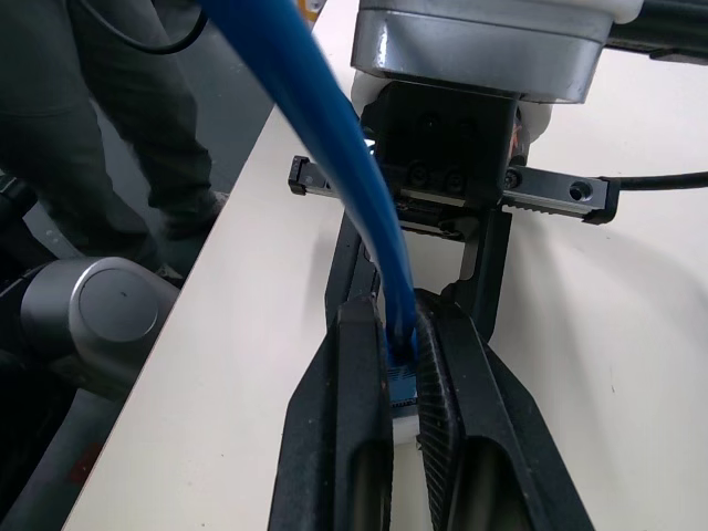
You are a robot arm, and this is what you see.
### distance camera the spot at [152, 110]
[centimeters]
70.7 centimeters

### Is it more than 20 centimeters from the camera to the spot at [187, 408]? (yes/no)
no

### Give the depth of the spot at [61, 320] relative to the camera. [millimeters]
302 millimeters

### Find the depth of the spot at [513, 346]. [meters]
0.170 meters

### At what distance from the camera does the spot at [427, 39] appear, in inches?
2.9 inches

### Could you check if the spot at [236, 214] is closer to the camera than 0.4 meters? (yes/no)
yes

